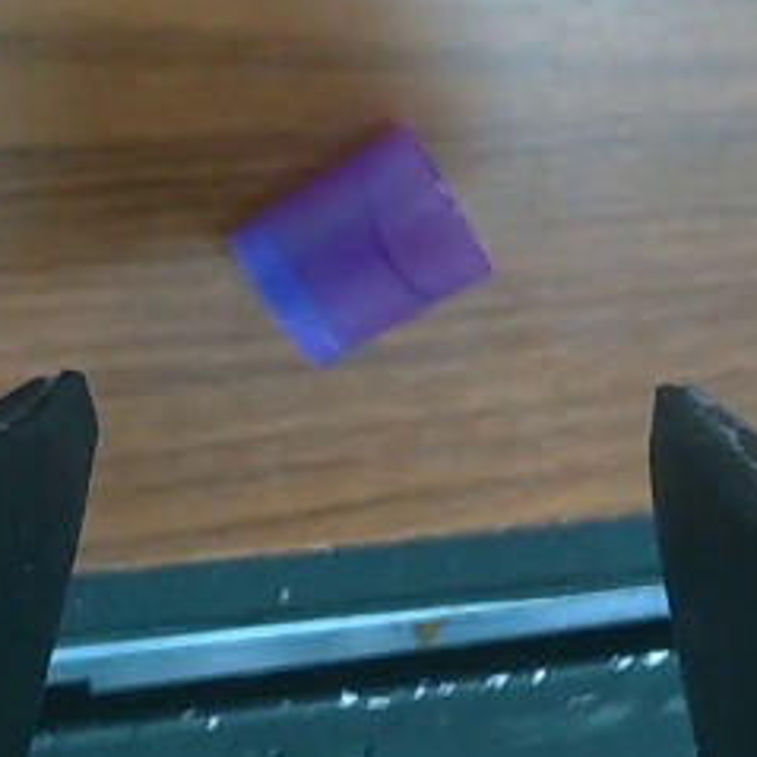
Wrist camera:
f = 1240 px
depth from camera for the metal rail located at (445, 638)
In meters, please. 0.239 meters
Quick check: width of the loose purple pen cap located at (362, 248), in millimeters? 31 millimeters
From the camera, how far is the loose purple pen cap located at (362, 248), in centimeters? 17.4 centimeters
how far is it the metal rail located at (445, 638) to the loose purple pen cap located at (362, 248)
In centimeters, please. 10.2 centimeters
